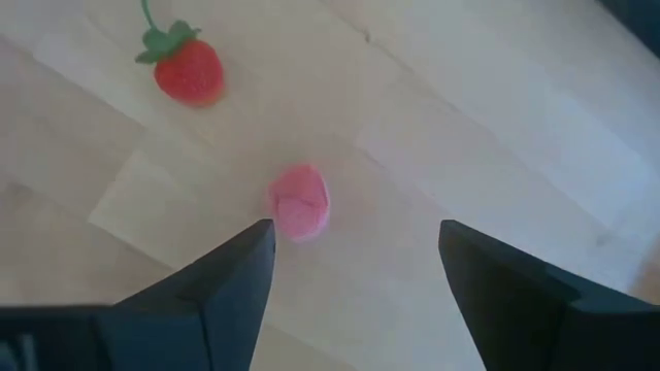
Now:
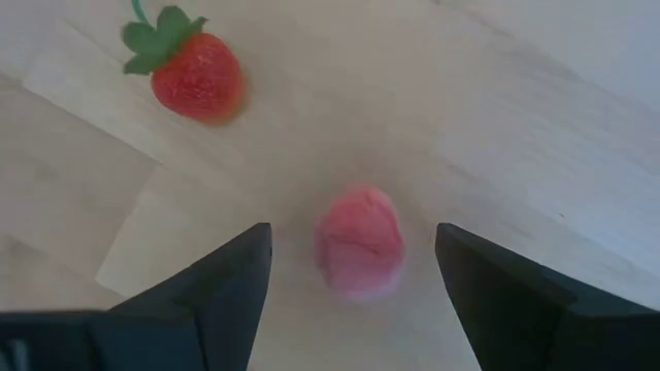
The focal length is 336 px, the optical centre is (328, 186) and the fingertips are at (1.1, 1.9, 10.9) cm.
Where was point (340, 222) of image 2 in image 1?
[286, 186]
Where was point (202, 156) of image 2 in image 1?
[185, 130]
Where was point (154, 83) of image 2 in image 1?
[156, 71]
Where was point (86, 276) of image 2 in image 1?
[81, 217]
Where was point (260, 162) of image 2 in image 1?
[229, 139]
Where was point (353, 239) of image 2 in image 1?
[295, 196]
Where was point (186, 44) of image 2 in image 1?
[185, 46]
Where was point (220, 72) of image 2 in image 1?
[208, 70]
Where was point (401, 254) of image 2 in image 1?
[328, 209]
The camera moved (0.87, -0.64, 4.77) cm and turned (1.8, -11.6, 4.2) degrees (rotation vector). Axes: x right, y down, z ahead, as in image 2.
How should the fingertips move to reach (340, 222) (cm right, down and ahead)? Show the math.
In image 1: (286, 186)
Lens distortion: small
Without the rotation = (286, 186) rotated by (-1.8, 11.6, -4.2) degrees = (355, 197)
Disparity in y = 197 - 222 = -25 px
Pixels from centre = 197 - 186 = 11 px
Depth = (focal length × move down - pixels from centre × move ahead) / disparity = (336 × (-0.64) - 11 × 4.77) / (-25) = (-215.04 - 52.47) / (-25) = -267.51 / (-25) = 10.7 cm
Right of the camera = (x - centre x) × depth / focal length = (340 - 328) × 10.7 / 336 = 0.4 cm
Down from the camera = (y - centre y) × depth / focal length = (222 - 186) × 10.7 / 336 = 1.1 cm
Offset = (right, down, depth) - fingertips = (0.4, 1.1, 10.7) - (1.1, 1.9, 10.9) = (-0.7, -0.8, -0.2) cm
Between the fingers? yes
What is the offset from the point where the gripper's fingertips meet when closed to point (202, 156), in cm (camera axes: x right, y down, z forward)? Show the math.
In image 1: (185, 130)
Lens distortion: small
Without the rotation = (185, 130) rotated by (-1.8, 11.6, -4.2) degrees = (257, 151)
Disparity in x = 257 - 202 = 55 px
Pixels from centre = 257 - 328 = -71 px
Depth = (focal length × move right - pixels from centre × move ahead) / disparity = (336 × 0.87 - (-71) × 4.77) / 55 = (292.32 - (-338.67)) / 55 = 630.99 / 55 = 11.5 cm
Right of the camera = (x - centre x) × depth / focal length = (202 - 328) × 11.5 / 336 = -4.3 cm
Down from the camera = (y - centre y) × depth / focal length = (156 - 186) × 11.5 / 336 = -1.0 cm
Offset = (right, down, depth) - fingertips = (-4.3, -1.0, 11.5) - (1.1, 1.9, 10.9) = (-5.4, -2.9, 0.6) cm
Between the fingers? no
